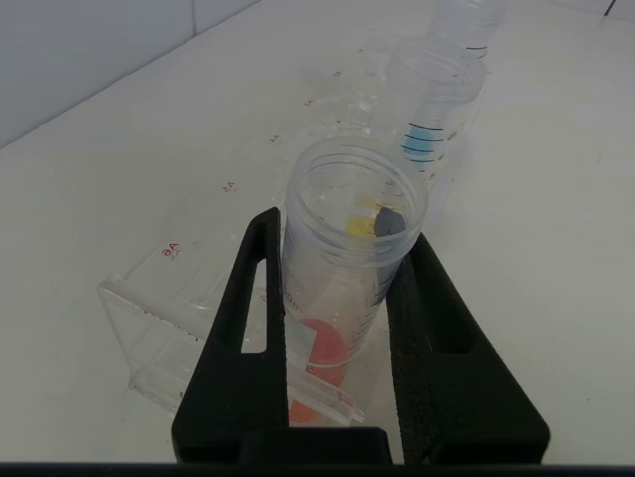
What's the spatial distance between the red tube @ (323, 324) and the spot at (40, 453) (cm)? 13.3
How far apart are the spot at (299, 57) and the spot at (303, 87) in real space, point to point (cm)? 5.5
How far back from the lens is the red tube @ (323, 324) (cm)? 11.6
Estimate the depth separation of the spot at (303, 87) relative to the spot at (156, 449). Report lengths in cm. 20.6
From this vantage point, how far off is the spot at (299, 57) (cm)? 40.9
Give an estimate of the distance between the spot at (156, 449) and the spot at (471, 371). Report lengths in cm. 14.3
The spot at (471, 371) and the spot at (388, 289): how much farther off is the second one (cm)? 3.8
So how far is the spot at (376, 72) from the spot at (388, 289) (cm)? 34.3
